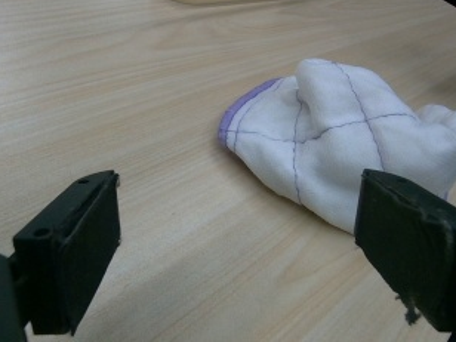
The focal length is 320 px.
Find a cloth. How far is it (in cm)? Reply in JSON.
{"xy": [323, 123], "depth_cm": 16.5}
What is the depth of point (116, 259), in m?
0.136
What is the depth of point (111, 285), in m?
0.129
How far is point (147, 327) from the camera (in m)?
0.123
